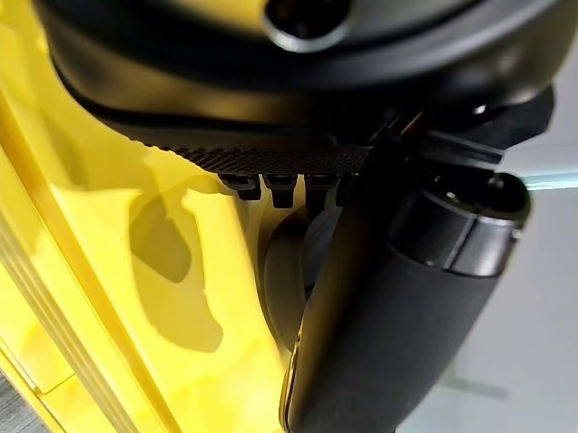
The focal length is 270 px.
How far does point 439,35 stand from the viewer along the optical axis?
0.04 metres

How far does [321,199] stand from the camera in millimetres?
157

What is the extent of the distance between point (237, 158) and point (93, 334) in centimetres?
10.5

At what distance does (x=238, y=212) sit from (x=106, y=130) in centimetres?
8.2

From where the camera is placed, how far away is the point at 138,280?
13.4 cm

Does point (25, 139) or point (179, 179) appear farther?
point (179, 179)

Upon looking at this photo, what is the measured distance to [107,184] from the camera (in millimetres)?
123

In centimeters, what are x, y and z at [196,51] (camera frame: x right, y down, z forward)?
(-1.4, -2.6, 4.5)

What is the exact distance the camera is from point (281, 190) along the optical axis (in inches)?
6.42

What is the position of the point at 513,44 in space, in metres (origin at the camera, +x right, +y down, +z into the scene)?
(0.034, -0.026, 0.041)

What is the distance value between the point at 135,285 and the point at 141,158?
0.06 m

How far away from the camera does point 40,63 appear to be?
0.10 metres

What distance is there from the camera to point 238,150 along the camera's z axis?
7.1cm

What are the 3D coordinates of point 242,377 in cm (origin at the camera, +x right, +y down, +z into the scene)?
(-3.2, 11.3, 19.1)

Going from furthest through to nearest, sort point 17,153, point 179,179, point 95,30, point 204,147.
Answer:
1. point 179,179
2. point 17,153
3. point 204,147
4. point 95,30

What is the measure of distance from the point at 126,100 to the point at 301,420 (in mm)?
80

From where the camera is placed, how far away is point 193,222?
156 millimetres

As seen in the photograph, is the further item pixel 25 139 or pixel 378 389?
pixel 25 139

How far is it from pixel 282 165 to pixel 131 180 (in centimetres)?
8.5

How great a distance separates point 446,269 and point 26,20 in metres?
0.15

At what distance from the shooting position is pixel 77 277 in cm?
11.6

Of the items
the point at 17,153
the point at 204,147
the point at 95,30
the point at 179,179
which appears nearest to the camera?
the point at 95,30
